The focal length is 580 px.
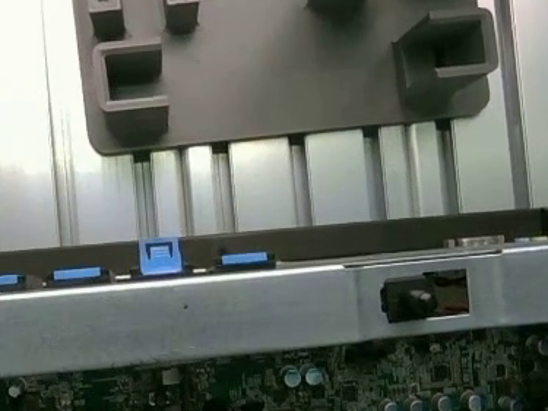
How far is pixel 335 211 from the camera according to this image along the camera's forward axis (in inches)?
12.07

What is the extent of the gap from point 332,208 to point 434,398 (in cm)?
10.5

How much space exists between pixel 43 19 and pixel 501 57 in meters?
0.246

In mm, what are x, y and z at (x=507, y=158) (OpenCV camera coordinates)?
(124, -24, 329)

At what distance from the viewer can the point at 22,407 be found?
0.245m

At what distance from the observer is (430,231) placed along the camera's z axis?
29.2 cm

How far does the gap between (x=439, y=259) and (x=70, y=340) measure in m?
0.081

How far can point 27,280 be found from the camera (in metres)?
0.132

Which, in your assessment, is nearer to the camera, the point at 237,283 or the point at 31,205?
the point at 237,283

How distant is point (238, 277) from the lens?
12.2 cm

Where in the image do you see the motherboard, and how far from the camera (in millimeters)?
[348,388], 276 millimeters

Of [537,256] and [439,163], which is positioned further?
[439,163]

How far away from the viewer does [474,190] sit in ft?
1.060

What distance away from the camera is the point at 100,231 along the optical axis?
0.283m

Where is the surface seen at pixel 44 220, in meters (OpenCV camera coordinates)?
(-0.115, 0.007, 0.278)

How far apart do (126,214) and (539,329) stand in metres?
0.214

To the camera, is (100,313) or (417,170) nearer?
(100,313)

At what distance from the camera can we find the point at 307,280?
12.4 centimetres
